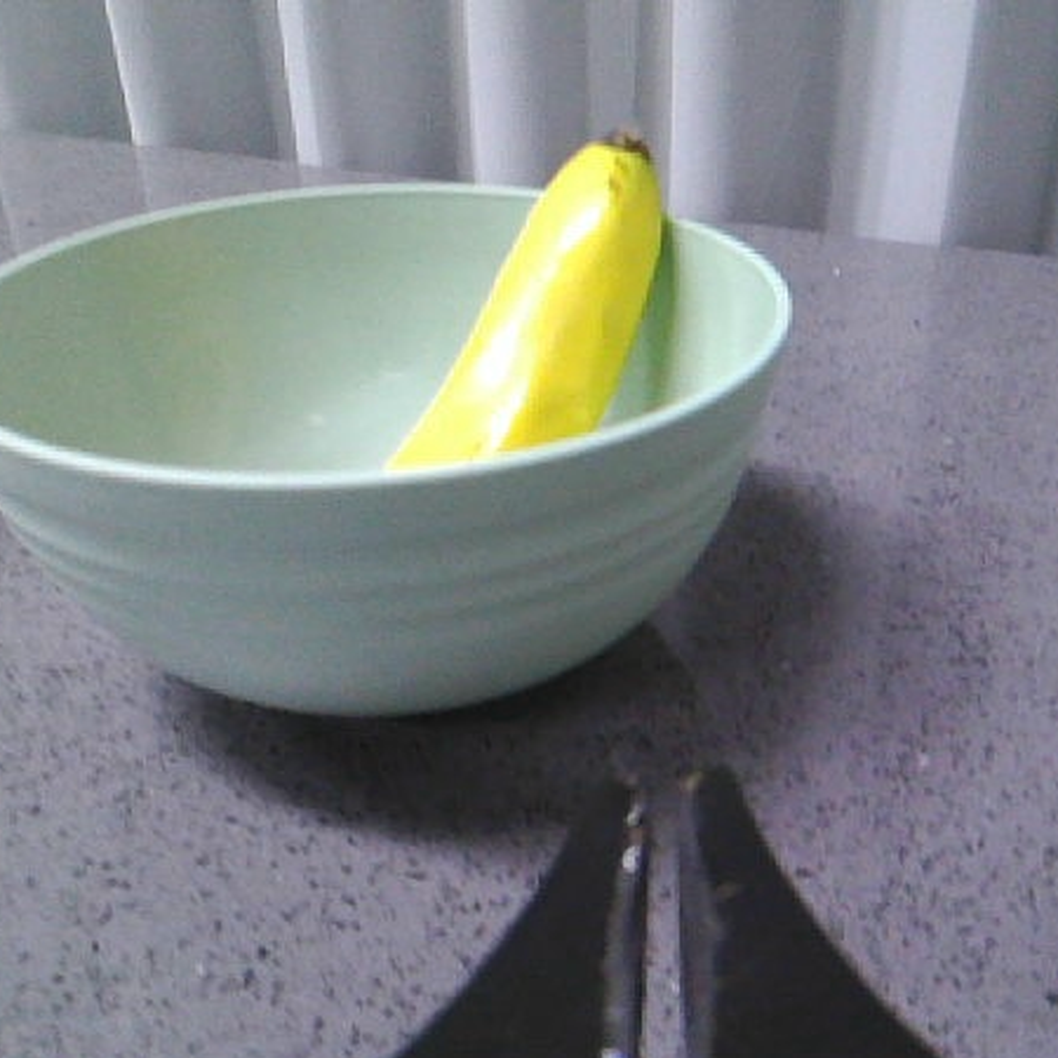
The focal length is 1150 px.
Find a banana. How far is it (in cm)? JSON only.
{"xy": [548, 306], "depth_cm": 30.9}
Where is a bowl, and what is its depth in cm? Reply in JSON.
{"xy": [360, 565], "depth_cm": 20.7}
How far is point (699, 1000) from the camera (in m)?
0.077
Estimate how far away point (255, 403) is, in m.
0.352
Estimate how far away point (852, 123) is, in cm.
65.9
